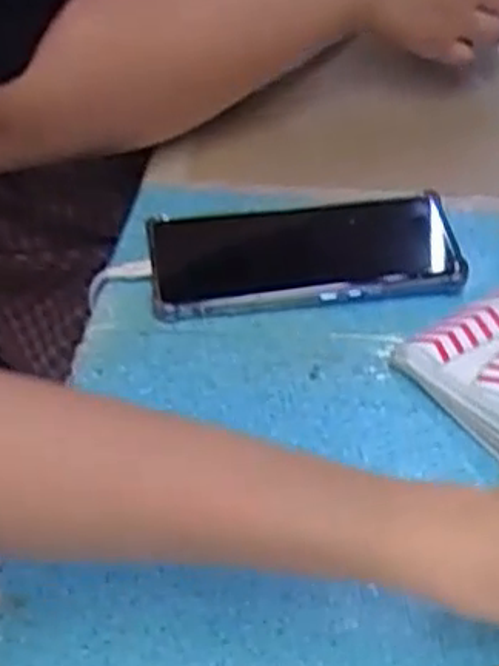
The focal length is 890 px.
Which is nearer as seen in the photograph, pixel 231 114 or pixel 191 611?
pixel 191 611

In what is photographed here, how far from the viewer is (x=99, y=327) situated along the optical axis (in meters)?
0.47

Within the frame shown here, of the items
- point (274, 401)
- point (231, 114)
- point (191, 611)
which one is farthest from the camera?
point (231, 114)

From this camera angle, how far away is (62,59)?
1.686ft

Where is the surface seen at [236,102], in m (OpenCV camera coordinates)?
(-0.006, -0.139, 0.586)

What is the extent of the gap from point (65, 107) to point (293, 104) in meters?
0.14

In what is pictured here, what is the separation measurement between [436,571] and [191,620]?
0.12 meters

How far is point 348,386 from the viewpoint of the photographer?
441 millimetres

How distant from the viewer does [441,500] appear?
30.8cm

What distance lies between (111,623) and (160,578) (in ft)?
0.09

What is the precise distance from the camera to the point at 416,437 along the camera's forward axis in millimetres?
418

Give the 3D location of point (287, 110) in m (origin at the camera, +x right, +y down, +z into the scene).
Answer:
(0.026, -0.137, 0.593)

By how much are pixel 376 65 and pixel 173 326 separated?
25.4 centimetres

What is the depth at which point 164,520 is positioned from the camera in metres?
0.30

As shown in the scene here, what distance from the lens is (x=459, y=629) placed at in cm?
34.2

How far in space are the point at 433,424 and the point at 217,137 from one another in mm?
257

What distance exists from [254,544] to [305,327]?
0.19m

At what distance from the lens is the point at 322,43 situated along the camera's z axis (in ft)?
1.92

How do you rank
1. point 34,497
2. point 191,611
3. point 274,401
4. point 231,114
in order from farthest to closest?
point 231,114 → point 274,401 → point 191,611 → point 34,497

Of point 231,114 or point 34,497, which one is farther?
point 231,114

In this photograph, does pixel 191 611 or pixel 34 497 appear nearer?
pixel 34 497

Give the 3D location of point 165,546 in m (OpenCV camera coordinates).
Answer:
(-0.029, 0.075, 0.308)

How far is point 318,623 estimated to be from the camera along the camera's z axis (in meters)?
0.35
